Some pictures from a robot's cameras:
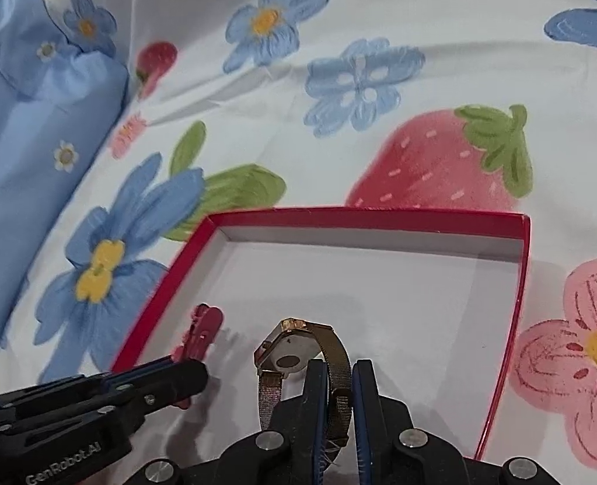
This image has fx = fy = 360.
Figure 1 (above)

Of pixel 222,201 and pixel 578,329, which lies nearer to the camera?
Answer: pixel 578,329
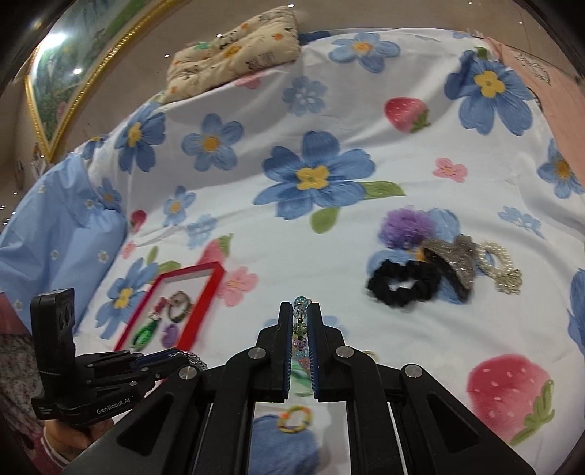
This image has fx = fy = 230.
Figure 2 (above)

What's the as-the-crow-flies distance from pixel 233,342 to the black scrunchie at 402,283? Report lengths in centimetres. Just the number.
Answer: 23.1
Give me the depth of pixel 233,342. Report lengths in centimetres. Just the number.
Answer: 28.0
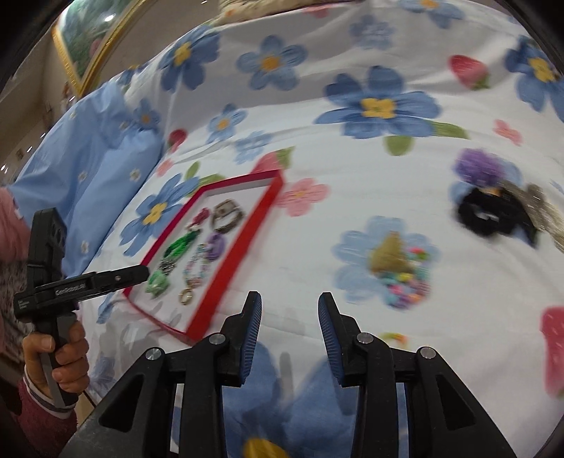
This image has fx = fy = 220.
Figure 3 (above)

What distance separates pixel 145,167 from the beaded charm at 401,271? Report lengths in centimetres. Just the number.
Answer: 84.3
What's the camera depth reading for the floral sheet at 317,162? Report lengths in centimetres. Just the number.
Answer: 35.2
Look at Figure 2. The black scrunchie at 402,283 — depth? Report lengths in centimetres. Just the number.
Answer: 24.5
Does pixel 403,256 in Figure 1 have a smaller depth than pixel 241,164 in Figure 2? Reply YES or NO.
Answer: YES
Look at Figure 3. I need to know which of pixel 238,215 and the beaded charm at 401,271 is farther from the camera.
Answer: pixel 238,215
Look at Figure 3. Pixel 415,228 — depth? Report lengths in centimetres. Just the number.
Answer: 21.0
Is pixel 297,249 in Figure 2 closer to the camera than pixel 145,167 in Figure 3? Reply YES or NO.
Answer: YES
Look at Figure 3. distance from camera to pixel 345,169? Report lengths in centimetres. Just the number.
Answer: 31.5
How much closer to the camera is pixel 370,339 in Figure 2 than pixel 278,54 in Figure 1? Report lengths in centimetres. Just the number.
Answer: 11.2
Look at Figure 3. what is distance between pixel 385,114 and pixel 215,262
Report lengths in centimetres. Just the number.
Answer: 44.0
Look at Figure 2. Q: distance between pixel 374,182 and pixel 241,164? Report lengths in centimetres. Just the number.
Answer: 34.4
